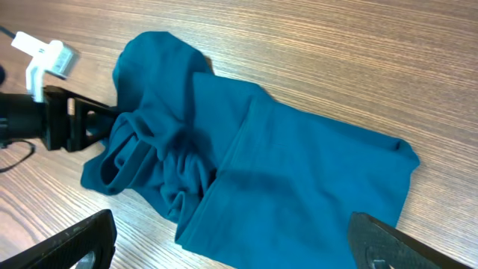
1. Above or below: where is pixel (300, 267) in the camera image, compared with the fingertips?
below
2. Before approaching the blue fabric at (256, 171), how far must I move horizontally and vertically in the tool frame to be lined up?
0.9 inches to the right, then 3.6 inches down
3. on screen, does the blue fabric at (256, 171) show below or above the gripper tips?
above
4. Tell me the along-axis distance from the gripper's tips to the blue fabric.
7.0 inches
